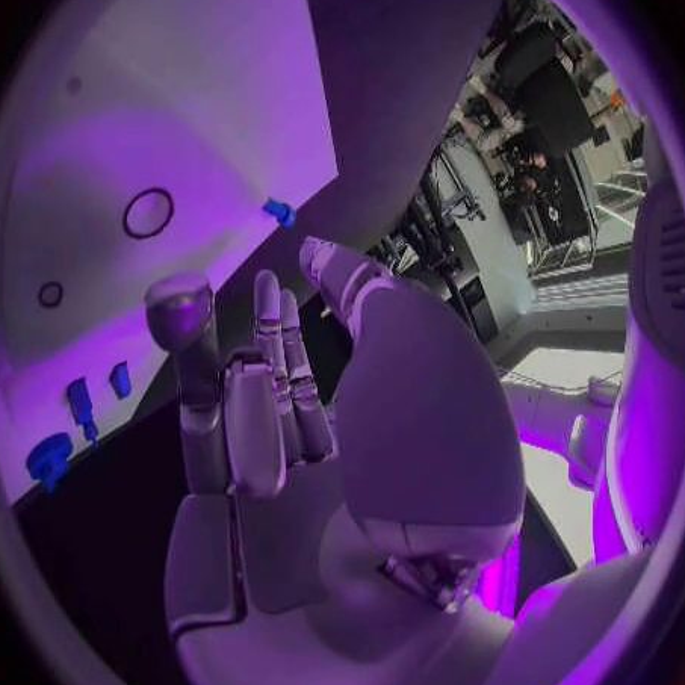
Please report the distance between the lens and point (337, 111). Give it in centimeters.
8.3 cm
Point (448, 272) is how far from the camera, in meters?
0.490 m
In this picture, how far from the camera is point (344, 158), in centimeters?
12.6 cm
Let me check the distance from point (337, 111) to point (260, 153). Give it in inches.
1.9 in
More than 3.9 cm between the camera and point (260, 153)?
Yes
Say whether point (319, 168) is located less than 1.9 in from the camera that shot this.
No
